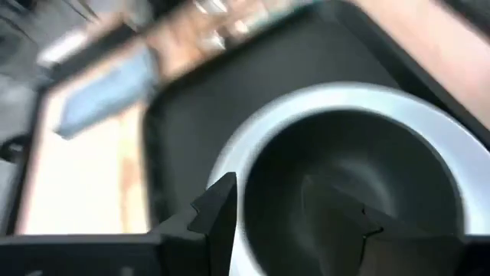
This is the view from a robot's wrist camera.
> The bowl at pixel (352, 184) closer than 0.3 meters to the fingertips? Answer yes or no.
Yes.
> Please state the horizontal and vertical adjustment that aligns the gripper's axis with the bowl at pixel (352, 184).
Right by 0.101 meters / down by 0.078 meters.
